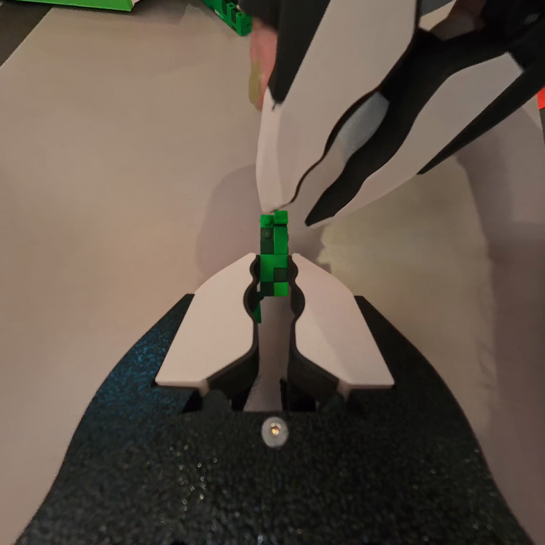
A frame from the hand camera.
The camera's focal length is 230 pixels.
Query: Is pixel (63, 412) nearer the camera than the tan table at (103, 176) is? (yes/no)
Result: yes
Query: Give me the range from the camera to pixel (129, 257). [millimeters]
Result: 180 millimeters
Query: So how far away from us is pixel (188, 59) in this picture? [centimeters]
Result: 24.7 centimeters
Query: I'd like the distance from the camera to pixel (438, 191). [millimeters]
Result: 222 millimeters
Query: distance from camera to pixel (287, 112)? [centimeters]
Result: 7.4 centimeters
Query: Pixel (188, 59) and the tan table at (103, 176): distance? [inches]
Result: 6.5 inches
